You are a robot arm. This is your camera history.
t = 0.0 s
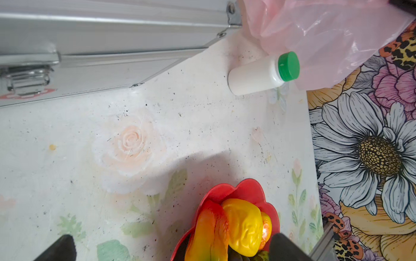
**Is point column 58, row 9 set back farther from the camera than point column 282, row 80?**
no

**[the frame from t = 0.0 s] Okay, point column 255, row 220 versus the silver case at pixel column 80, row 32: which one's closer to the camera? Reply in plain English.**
Pretty sure it's the silver case at pixel column 80, row 32.

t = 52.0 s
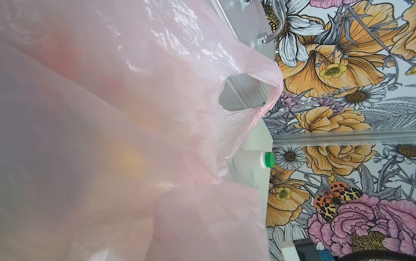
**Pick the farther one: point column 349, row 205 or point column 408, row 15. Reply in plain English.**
Point column 349, row 205, I'd say.

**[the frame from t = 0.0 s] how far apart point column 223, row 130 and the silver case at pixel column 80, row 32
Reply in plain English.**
~299 mm

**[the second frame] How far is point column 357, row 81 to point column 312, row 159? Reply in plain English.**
roughly 356 mm

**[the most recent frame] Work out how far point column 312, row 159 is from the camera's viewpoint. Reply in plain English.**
966 mm, roughly.

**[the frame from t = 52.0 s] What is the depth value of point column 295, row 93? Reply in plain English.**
Around 815 mm.

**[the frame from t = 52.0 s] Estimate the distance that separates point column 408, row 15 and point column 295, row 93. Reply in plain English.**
Around 321 mm, point to point.

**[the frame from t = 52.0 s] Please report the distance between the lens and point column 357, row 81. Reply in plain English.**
729 mm or so.

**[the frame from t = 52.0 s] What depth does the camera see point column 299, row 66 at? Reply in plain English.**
712 mm, roughly.

